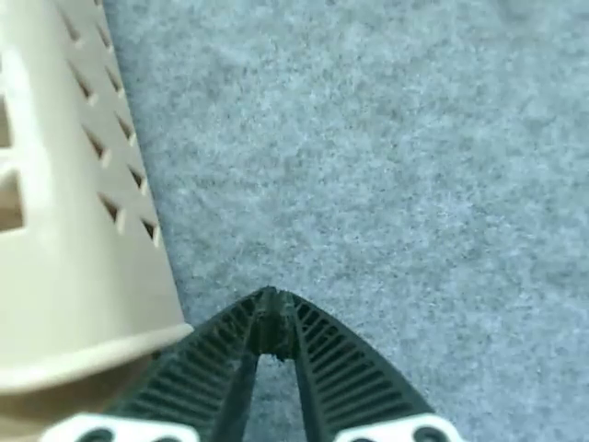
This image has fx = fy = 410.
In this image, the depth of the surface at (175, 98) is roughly 5.9 inches.
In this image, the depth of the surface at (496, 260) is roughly 5.4 inches.
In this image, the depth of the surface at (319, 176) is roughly 5.6 inches.
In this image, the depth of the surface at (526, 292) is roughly 5.3 inches.
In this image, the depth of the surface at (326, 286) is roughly 5.4 inches.
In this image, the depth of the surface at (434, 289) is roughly 5.4 inches.
